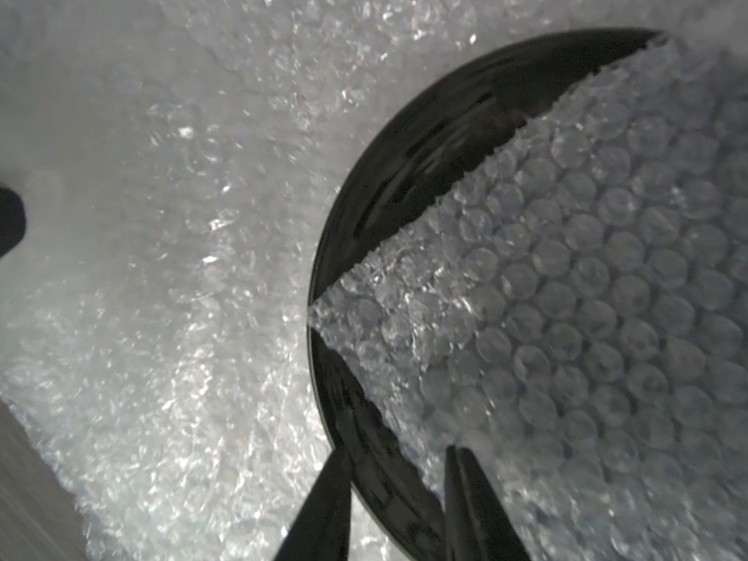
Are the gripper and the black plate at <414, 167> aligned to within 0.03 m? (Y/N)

N

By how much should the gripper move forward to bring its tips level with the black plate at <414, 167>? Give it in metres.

0.052

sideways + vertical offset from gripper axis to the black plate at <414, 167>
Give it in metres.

0.001 to the left, then 0.049 up

